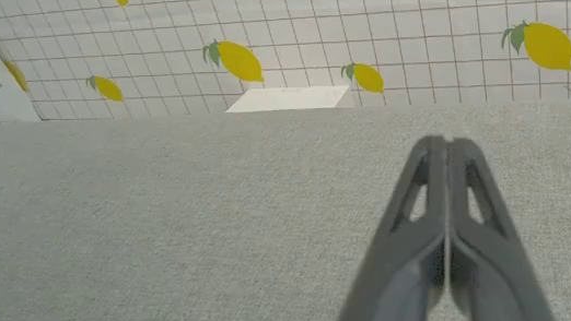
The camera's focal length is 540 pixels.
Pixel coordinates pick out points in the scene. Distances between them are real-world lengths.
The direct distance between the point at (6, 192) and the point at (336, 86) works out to 65.7cm.
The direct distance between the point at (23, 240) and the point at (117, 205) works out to 5.9cm.
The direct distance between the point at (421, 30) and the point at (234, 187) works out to 62.1cm.
